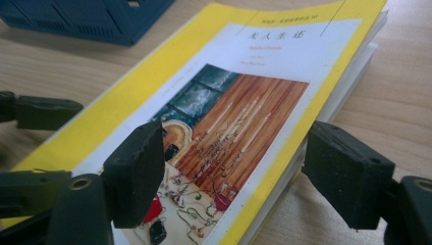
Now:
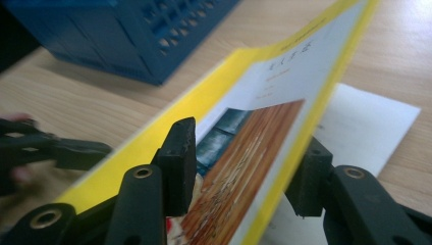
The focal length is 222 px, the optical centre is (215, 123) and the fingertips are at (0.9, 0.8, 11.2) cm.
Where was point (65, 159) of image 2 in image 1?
[32, 116]
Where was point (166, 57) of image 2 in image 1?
[136, 14]
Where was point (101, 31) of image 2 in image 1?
out of view
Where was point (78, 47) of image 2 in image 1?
[36, 7]
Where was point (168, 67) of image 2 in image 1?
[139, 26]
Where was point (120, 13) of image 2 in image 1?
out of view
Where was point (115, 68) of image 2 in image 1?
[80, 29]
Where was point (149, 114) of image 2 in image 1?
[120, 73]
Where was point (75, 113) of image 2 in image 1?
[40, 79]
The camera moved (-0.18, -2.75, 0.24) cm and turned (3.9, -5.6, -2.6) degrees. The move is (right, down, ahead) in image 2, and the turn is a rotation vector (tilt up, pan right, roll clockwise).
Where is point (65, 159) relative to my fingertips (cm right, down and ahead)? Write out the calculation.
In image 1: (32, 116)
Lens distortion: small
With the camera's turn undone = (32, 116) rotated by (-3.9, 5.6, 2.6) degrees = (66, 124)
Disparity in y = 124 - 159 = -35 px
Pixels from centre = 124 - 123 = 1 px
Depth = (focal length * move down - pixels from centre * move ahead) / disparity = (222 * (-2.75) - 1 * 0.24) / (-35) = (-610.5 - 0.24) / (-35) = -610.74 / (-35) = 17.4 cm
Right of the camera = (x - centre x) * depth / focal length = (65 - 215) * 17.4 / 222 = -11.8 cm
Down from the camera = (y - centre y) * depth / focal length = (159 - 123) * 17.4 / 222 = 2.8 cm
From the fingertips = (right, down, depth) - fingertips = (-11.8, 2.8, 17.4) - (0.9, 0.8, 11.2) = (-12.7, 2.0, 6.2) cm
Would the fingertips close on that exact spot? no
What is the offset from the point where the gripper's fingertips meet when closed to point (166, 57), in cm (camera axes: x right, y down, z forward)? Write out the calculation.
In image 1: (136, 14)
Lens distortion: small
With the camera's turn undone = (136, 14) rotated by (-3.9, 5.6, 2.6) degrees = (166, 32)
Disparity in y = 32 - 57 = -25 px
Pixels from centre = 32 - 123 = -91 px
Depth = (focal length * move down - pixels from centre * move ahead) / disparity = (222 * (-2.75) - (-91) * 0.24) / (-25) = (-610.5 - (-21.84)) / (-25) = -588.66 / (-25) = 23.5 cm
Right of the camera = (x - centre x) * depth / focal length = (166 - 215) * 23.5 / 222 = -5.2 cm
Down from the camera = (y - centre y) * depth / focal length = (57 - 123) * 23.5 / 222 = -7.0 cm
From the fingertips = (right, down, depth) - fingertips = (-5.2, -7.0, 23.5) - (0.9, 0.8, 11.2) = (-6.1, -7.8, 12.3) cm
Would the fingertips close on that exact spot? no
